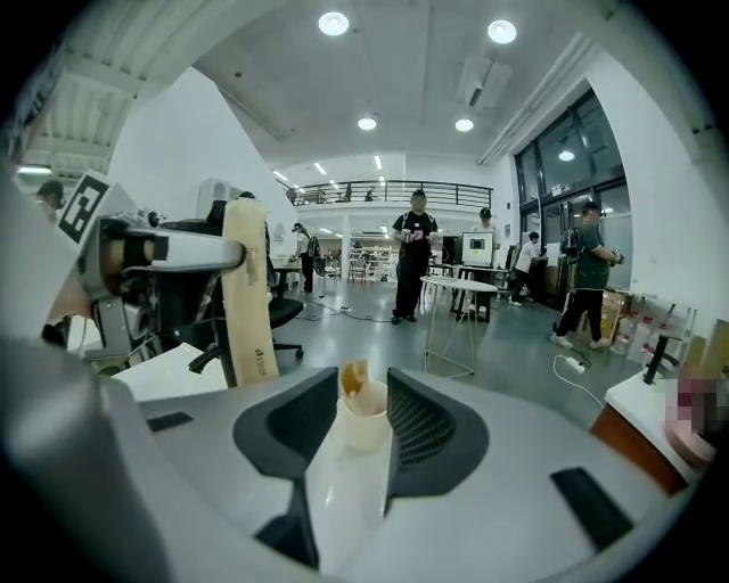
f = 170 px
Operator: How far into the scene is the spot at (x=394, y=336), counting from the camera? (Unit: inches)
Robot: 68.6 inches
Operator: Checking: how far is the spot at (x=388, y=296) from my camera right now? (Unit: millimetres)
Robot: 3621 millimetres
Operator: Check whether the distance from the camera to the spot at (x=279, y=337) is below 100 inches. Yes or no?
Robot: yes
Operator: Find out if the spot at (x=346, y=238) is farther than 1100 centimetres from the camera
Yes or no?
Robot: no
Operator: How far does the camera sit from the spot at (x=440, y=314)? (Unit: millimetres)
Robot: 2481 millimetres
